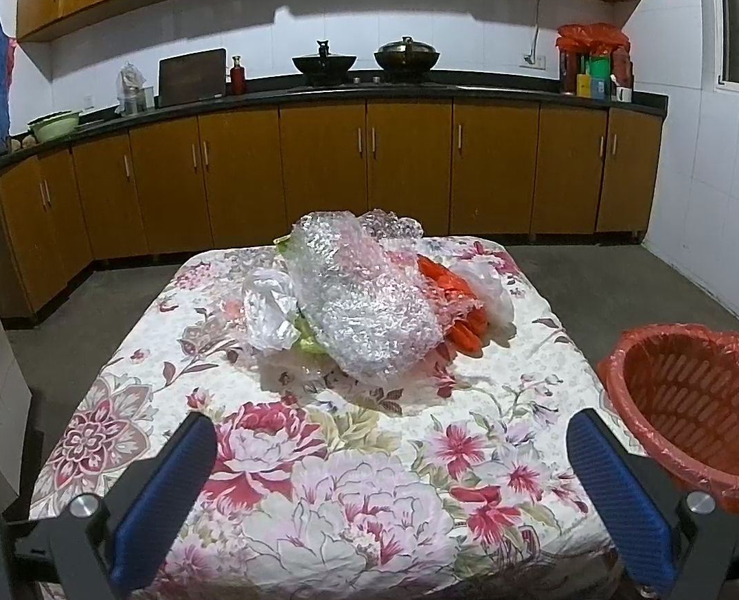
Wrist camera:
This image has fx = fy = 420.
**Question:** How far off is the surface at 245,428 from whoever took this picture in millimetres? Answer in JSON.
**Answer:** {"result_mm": 352}

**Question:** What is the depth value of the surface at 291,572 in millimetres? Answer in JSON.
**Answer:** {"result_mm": 240}

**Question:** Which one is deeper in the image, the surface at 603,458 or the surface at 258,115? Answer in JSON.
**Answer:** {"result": "surface at 258,115"}

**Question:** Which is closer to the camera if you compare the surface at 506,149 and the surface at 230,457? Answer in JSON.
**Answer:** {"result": "surface at 230,457"}

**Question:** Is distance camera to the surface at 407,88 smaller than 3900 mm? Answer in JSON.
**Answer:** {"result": true}

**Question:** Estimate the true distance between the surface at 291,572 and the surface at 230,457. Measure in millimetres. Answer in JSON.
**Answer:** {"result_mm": 117}

